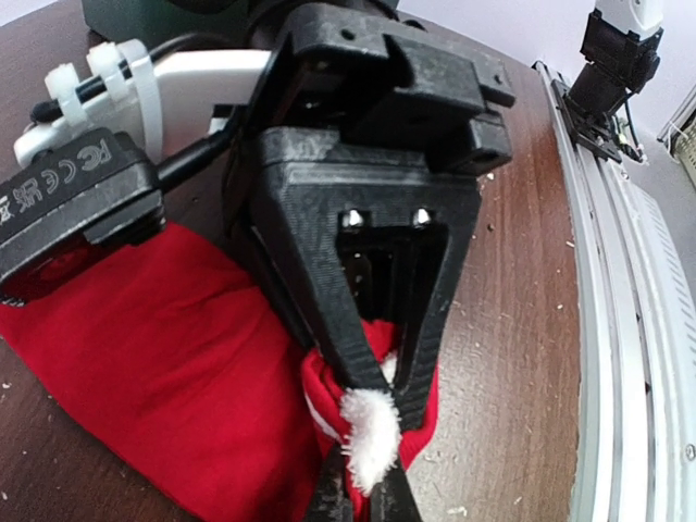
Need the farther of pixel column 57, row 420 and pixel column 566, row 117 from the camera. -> pixel column 566, row 117
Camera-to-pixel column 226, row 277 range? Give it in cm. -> around 13 cm
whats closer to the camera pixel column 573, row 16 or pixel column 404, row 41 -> pixel column 404, row 41
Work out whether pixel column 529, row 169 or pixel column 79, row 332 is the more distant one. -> pixel column 529, row 169
